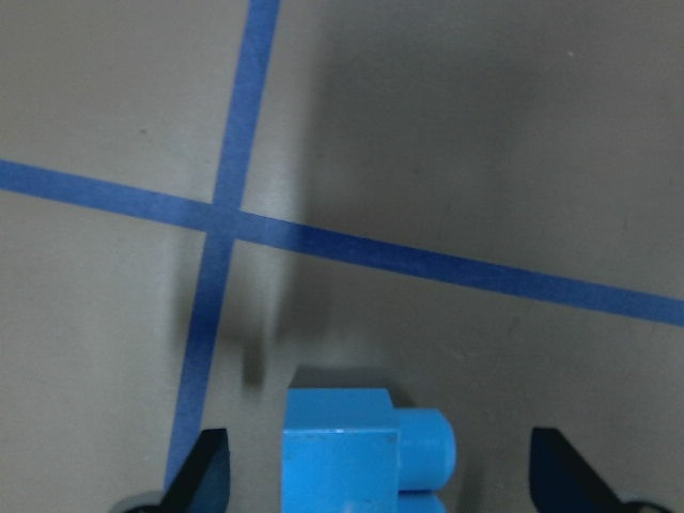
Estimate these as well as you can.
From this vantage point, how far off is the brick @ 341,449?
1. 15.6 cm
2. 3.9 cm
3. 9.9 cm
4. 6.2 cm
1. 15.6 cm
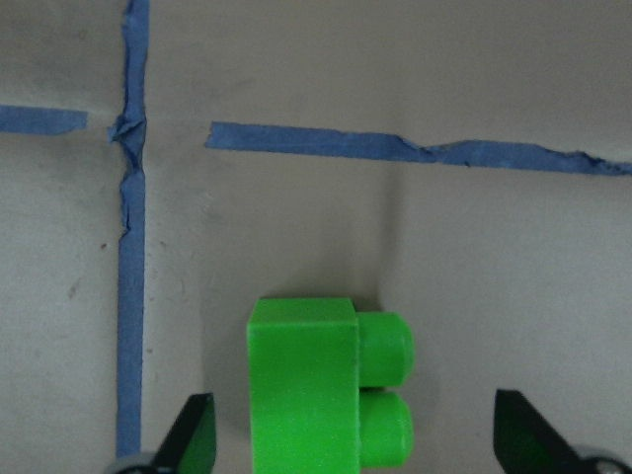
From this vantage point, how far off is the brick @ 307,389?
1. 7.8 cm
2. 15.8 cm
2. 15.8 cm
